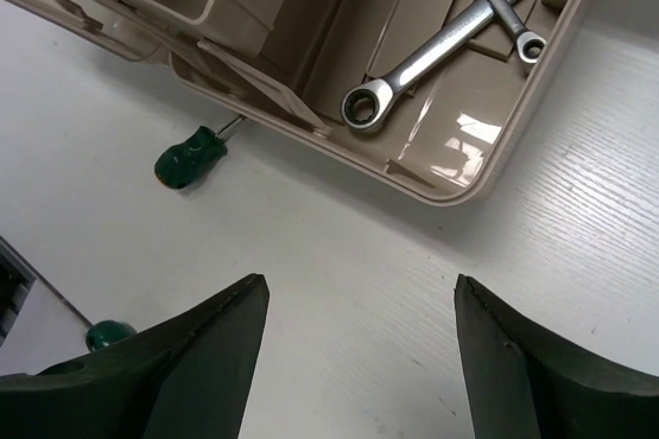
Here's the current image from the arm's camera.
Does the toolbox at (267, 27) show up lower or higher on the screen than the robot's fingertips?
higher

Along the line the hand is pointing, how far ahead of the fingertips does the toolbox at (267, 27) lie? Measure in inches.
approx. 6.1 inches

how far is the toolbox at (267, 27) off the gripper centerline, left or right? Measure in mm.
left by 54 millimetres

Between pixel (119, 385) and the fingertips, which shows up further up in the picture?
the fingertips

